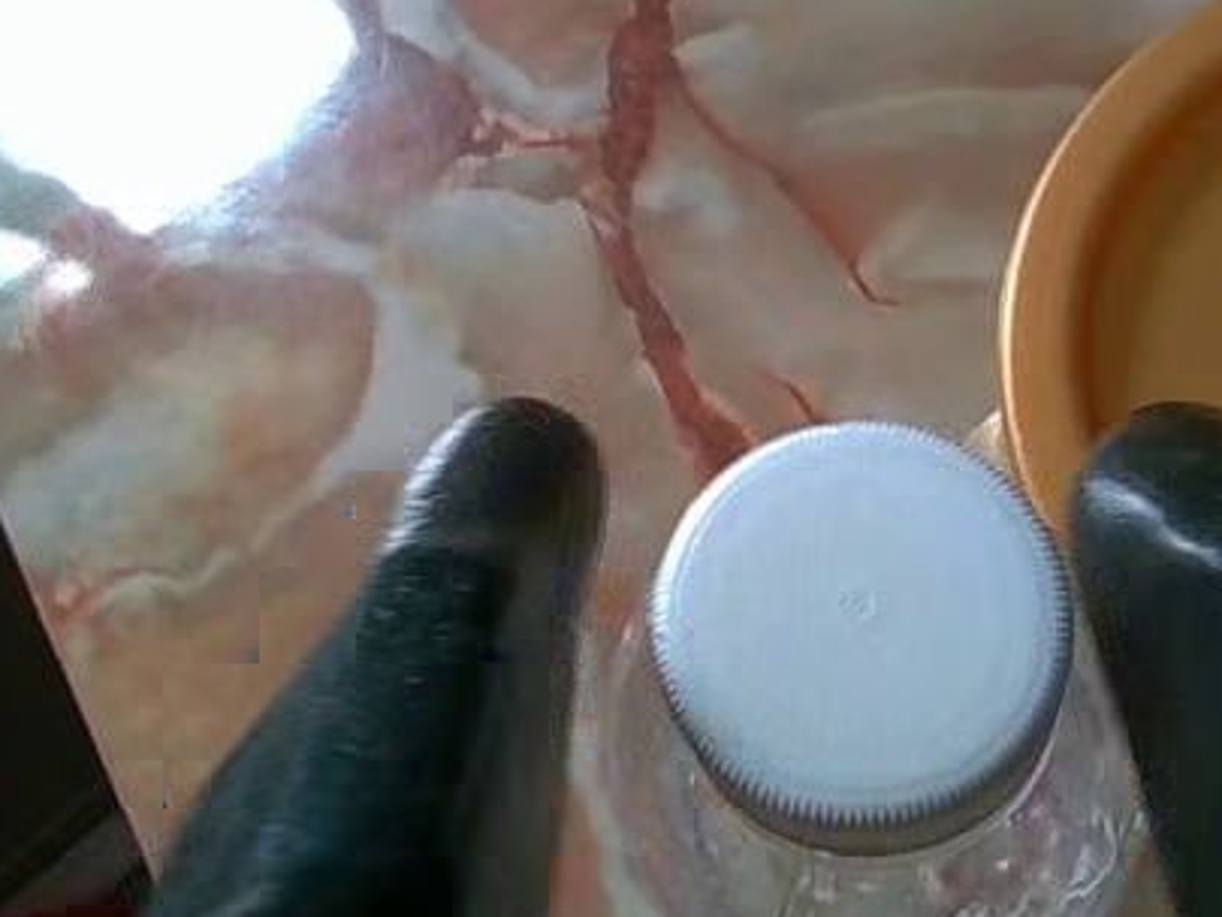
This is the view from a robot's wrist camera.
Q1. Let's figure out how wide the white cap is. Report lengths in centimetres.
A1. Close to 3.1 centimeters.

